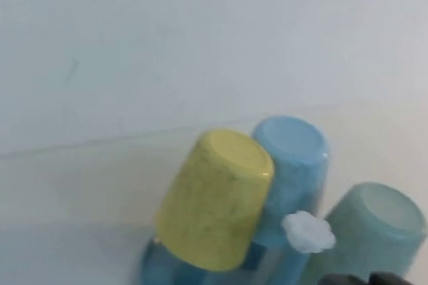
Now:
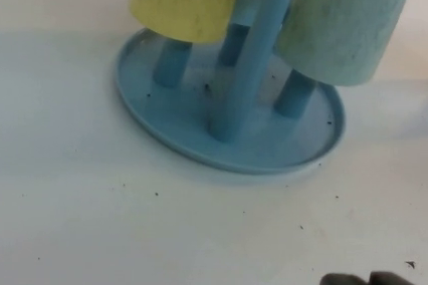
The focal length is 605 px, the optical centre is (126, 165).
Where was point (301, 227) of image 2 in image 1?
out of view
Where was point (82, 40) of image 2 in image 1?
[107, 233]
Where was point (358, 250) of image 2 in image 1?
out of view
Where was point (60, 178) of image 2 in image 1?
out of view
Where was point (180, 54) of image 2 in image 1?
[200, 269]
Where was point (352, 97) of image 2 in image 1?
out of view
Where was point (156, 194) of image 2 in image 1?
out of view
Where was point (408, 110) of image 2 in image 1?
out of view
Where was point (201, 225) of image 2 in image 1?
out of view
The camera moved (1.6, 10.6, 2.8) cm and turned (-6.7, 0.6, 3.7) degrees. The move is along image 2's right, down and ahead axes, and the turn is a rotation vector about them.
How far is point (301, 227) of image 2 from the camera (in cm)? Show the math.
Same point in image 1: out of view, so can't triangulate
Depth: about 41.1 cm
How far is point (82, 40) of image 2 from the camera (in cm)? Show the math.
Same point in image 1: (107, 233)
Lens distortion: small
With the camera's turn undone = (107, 233) rotated by (6.7, -0.6, -3.7) degrees = (103, 163)
Disparity in y = 163 - 40 = 123 px
Pixels from centre = 163 - 165 = -2 px
Depth = (focal length * move down - pixels from centre * move ahead) / disparity = (605 * 10.6 - (-2) * 2.8) / 123 = (6413 - (-5.6)) / 123 = 6418.6 / 123 = 52.2 cm
